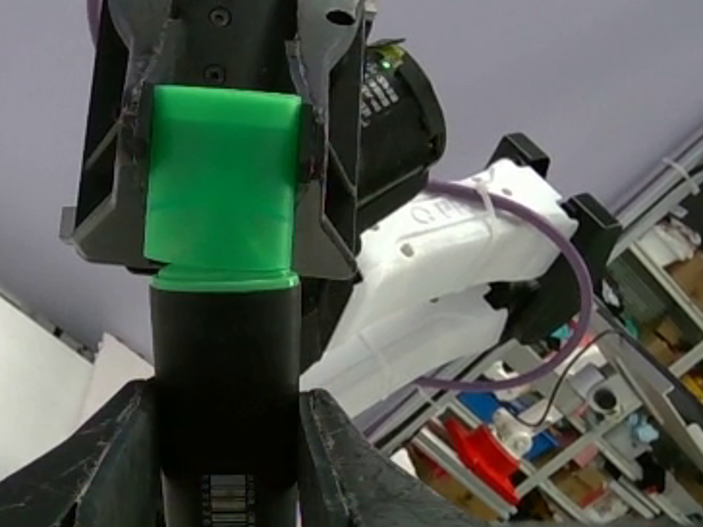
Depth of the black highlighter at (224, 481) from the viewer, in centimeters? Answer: 13.9 cm
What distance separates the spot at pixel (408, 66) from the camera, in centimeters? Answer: 30.2 cm
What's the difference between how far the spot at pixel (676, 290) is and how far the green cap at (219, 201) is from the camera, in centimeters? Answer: 389.1 cm
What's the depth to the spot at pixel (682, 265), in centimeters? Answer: 403.2 cm
